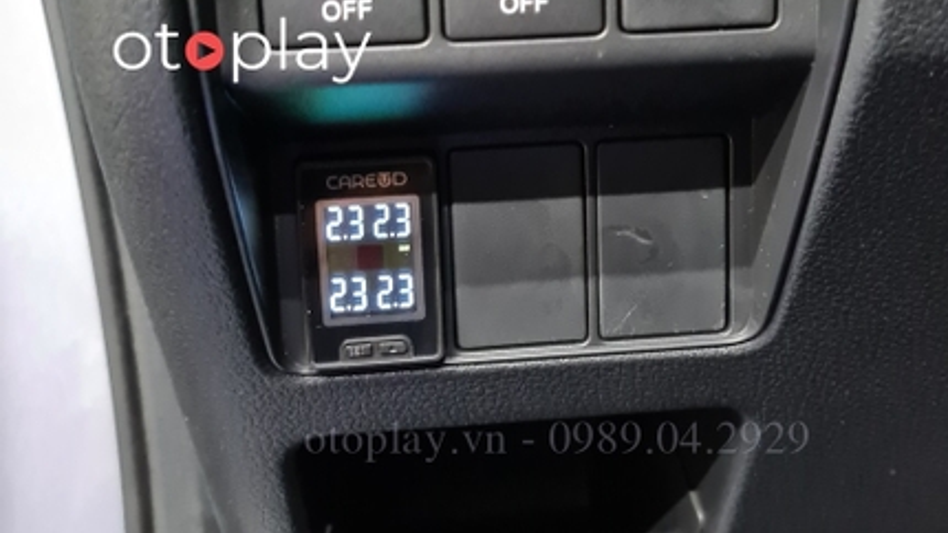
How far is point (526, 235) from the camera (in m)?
0.146
